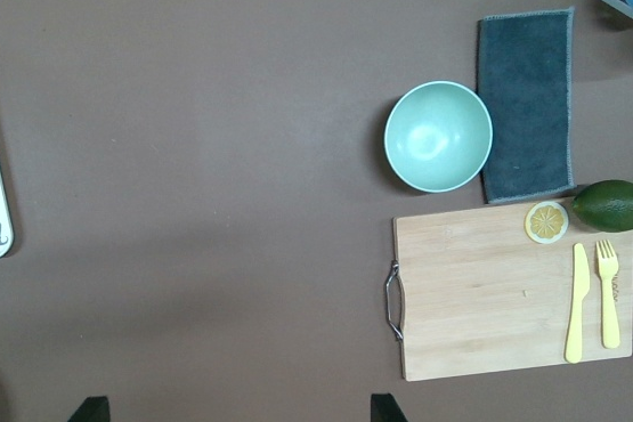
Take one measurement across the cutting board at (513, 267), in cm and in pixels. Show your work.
True size ≈ 23.7 cm
Opposite edges: (506, 206), (525, 368)
Size in the image = √((525 - 506)² + (368 - 206)²) = 163 px
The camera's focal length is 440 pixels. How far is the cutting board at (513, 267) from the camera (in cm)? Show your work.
Depth = focal length · true size / size in the image = 440 · 23.7 / 163 = 64.0 cm
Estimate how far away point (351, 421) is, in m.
0.65
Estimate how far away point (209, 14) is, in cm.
56.0
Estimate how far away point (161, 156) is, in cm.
58.6
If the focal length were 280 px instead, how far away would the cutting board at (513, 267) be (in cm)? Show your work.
Depth = focal length · true size / size in the image = 280 · 23.7 / 163 = 40.7 cm
